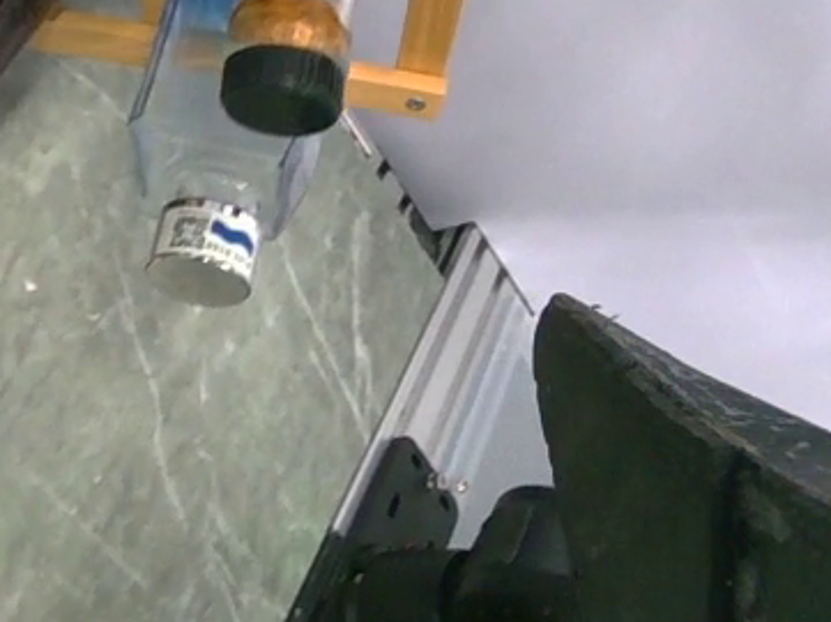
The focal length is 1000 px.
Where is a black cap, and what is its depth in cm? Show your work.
Pixel: (284, 84)
Opposite edges: (221, 83), (344, 98)
Span in pixels = √((344 - 221)² + (98 - 83)²) = 124 px
Physical span ≈ 2.7 cm
Distance from the camera = focal length × physical span / span in pixels = 1000 × 2.7 / 124 = 21.8 cm
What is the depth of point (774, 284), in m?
0.648
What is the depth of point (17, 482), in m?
0.399
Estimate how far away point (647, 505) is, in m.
0.101
